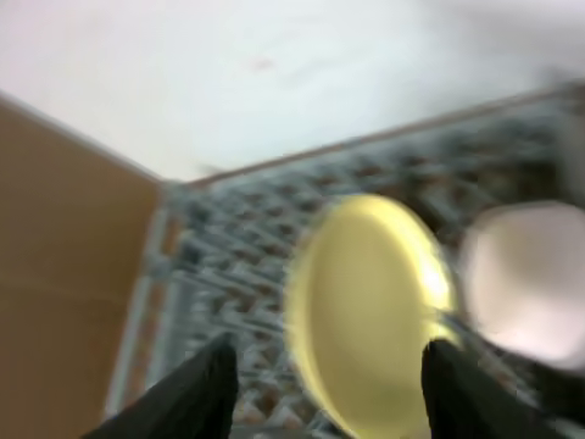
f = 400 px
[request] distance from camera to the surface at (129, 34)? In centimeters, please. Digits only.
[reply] 41.4
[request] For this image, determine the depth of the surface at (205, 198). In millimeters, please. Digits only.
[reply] 597
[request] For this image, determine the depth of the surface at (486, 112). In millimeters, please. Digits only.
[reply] 410
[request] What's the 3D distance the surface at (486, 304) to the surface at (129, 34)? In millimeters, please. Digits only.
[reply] 419
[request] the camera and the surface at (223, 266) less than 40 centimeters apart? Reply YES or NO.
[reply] NO
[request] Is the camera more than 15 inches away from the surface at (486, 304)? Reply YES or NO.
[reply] NO
